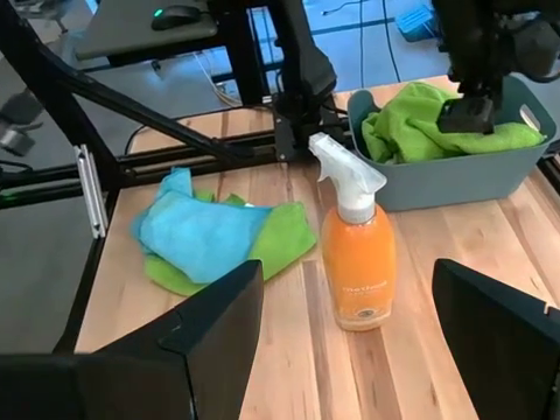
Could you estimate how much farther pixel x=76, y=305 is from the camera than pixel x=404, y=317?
Relative to pixel x=404, y=317, pixel x=76, y=305 is further back by 10.8 centimetres.
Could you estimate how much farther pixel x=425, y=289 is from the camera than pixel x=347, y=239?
Relative to pixel x=347, y=239, pixel x=425, y=289 is further back by 13.8 centimetres.
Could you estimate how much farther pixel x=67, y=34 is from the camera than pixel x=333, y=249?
Relative to pixel x=333, y=249, pixel x=67, y=34 is further back by 256.2 centimetres.
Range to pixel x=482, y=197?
The camera depth at pixel x=482, y=197 is 55.0 centimetres.
